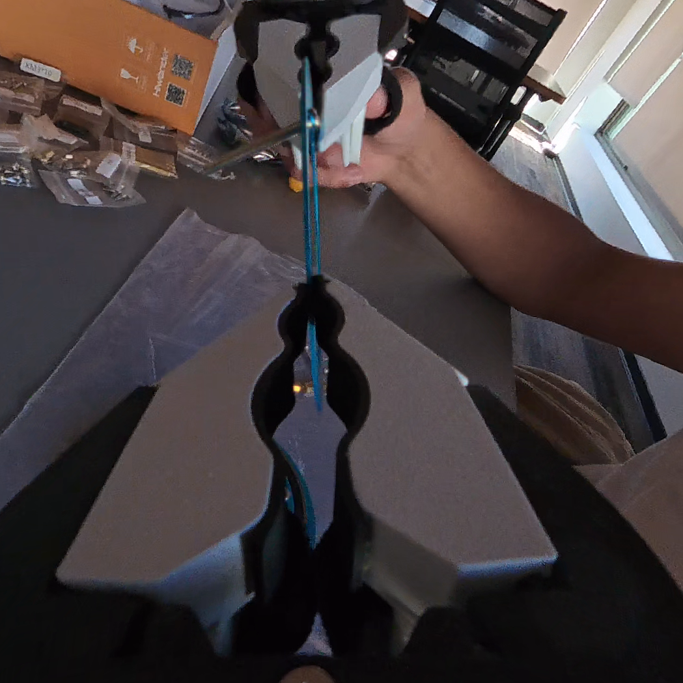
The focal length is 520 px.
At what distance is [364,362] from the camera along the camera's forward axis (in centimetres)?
10.3

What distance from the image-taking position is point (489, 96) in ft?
7.330

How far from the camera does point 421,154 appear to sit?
401 mm

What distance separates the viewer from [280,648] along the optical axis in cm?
21.7

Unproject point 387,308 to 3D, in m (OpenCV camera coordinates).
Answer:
(0.038, -0.029, 0.442)

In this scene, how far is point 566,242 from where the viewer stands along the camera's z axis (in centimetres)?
49.6

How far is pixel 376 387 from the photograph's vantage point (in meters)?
0.096

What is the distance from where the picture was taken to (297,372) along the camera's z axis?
0.334 metres

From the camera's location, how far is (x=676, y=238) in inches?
117.63

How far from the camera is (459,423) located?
89 millimetres

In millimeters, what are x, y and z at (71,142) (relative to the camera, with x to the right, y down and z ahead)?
(-202, -149, 381)
